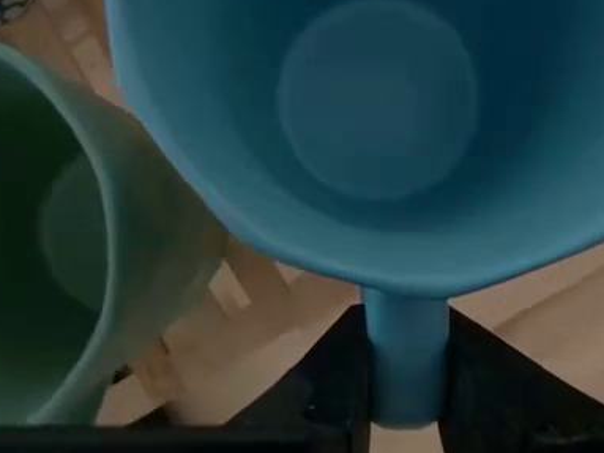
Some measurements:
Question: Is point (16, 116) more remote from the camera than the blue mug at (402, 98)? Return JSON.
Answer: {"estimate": true}

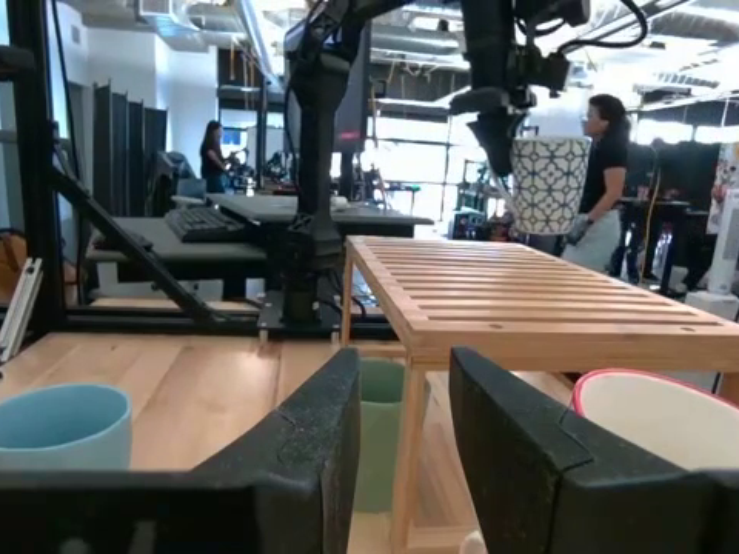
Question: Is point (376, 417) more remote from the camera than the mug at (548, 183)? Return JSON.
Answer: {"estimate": false}

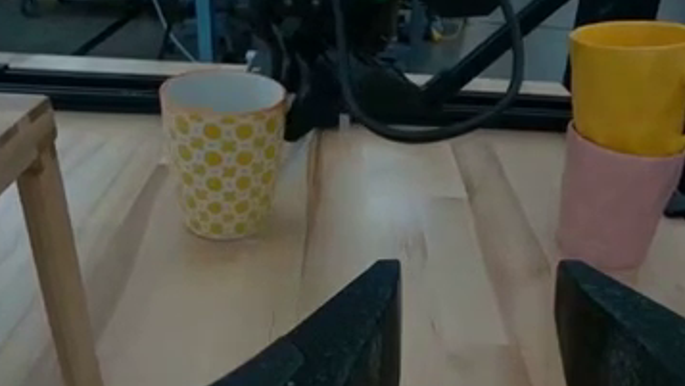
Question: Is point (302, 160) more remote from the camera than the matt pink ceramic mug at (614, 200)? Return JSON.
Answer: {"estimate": true}

